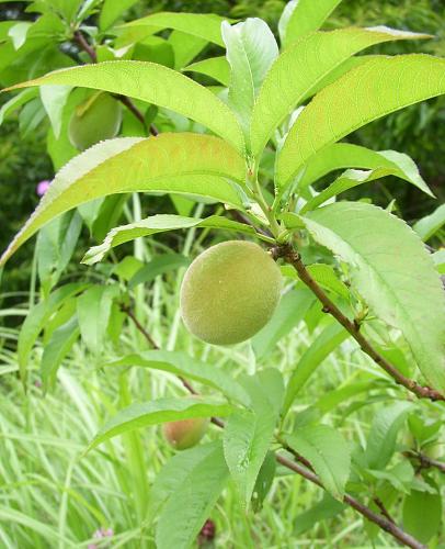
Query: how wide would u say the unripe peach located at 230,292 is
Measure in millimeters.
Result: Approximately 43 mm
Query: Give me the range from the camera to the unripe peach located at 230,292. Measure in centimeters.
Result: Approximately 45.3 cm
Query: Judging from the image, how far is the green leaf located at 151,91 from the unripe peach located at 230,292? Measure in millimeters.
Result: Approximately 86 mm
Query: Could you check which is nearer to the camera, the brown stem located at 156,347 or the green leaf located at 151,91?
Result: The green leaf
